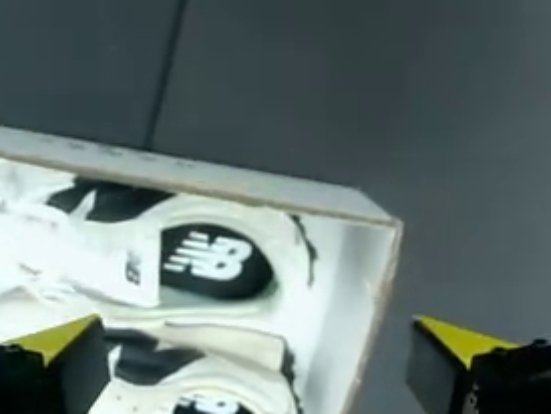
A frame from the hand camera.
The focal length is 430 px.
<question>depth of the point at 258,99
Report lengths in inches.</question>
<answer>12.7 in</answer>
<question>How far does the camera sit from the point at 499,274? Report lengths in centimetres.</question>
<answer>37.9 cm</answer>
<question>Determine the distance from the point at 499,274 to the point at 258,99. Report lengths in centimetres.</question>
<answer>28.7 cm</answer>
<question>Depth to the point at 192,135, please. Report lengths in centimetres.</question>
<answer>32.5 cm</answer>
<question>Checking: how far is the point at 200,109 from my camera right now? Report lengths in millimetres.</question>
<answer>321 mm</answer>
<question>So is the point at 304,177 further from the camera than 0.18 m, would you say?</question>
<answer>yes</answer>
